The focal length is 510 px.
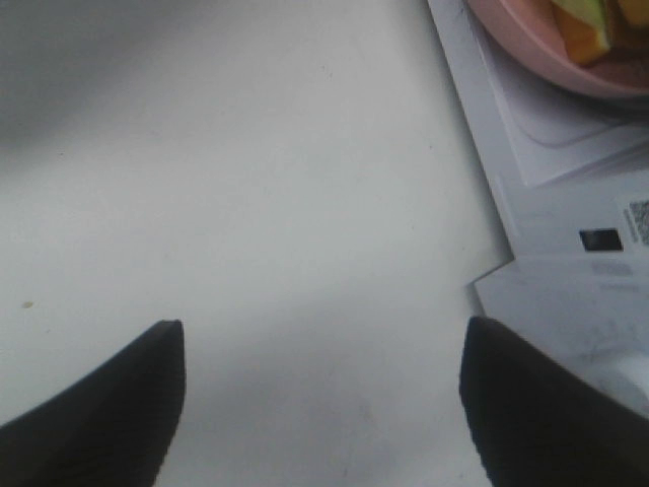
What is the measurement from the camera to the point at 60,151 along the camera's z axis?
0.252 metres

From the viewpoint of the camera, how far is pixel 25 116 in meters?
0.249

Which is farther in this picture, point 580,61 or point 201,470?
point 580,61

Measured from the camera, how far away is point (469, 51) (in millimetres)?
285

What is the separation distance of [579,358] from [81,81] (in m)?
0.284

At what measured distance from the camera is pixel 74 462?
0.222 feet

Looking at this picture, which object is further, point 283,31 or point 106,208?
point 283,31

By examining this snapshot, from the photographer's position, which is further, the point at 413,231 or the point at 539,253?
the point at 413,231

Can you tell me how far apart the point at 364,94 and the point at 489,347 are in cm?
23.1

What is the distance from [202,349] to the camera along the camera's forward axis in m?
0.266

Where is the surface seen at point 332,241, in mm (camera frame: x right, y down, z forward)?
(5, 10, 295)

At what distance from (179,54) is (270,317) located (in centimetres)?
15.1

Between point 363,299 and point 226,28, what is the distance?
173 millimetres

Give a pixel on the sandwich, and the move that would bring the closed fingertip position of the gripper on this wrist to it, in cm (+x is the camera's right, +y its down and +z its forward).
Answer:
[582,30], offset (14.4, -14.0, 16.6)

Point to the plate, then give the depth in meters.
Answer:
(549, 51), 0.251 meters

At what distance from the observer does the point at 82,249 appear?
0.826ft

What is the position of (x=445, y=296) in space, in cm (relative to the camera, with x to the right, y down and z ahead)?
(7.6, 4.5, 31.6)

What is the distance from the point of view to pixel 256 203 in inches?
11.11

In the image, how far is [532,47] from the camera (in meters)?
0.253
